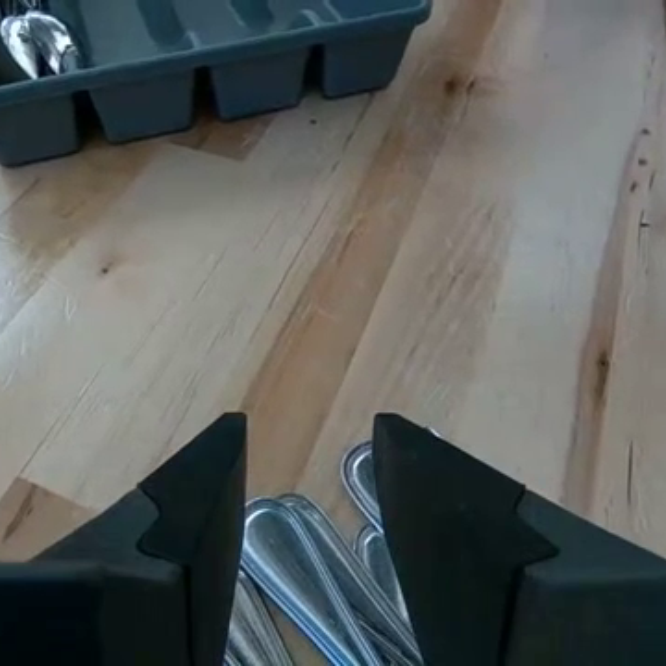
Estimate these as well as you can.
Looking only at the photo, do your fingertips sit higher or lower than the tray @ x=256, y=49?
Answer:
lower
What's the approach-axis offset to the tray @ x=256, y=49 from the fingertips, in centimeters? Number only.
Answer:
21.1
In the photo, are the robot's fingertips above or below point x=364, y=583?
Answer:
above
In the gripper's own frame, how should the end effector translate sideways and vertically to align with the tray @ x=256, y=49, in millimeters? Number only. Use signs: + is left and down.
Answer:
+11, -87
